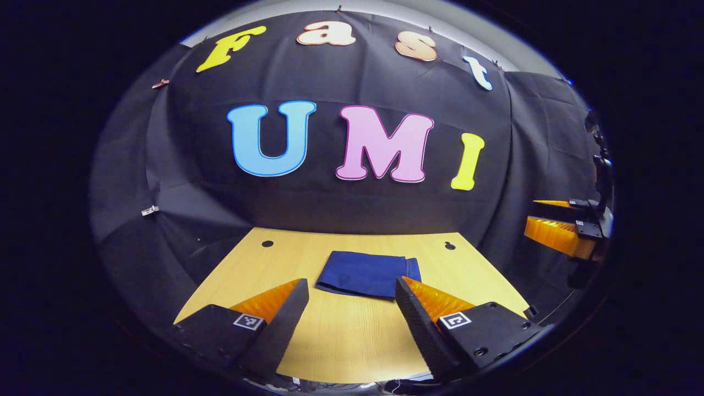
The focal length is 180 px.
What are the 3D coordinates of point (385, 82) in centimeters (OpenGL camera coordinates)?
(12.1, 49.3, -49.2)

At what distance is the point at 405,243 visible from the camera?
83.9cm

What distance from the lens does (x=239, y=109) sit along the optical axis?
49.4 centimetres

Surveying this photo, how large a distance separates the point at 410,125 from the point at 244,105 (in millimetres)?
656

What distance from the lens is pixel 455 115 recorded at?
0.573 meters

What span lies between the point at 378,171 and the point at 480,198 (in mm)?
635

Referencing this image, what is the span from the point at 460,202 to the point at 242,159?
102.9 centimetres

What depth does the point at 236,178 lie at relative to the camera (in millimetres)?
636

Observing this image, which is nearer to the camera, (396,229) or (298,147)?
(298,147)

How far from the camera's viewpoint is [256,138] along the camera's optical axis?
1.855 feet

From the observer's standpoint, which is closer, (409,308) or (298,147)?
(409,308)

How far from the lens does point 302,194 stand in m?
0.724

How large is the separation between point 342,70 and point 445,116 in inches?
17.93

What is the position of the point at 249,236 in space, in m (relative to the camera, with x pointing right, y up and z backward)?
(-0.501, -0.195, -0.748)

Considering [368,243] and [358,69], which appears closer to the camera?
[358,69]

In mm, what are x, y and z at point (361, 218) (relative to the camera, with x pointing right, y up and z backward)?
(41, -83, -785)

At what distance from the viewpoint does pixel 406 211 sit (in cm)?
78.5

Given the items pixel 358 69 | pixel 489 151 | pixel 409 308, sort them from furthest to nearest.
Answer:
pixel 489 151 > pixel 358 69 > pixel 409 308

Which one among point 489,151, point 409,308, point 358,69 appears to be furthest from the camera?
point 489,151

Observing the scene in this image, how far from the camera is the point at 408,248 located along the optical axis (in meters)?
0.801

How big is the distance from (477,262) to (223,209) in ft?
4.256

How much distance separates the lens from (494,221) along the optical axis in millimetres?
855

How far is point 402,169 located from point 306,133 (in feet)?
1.314
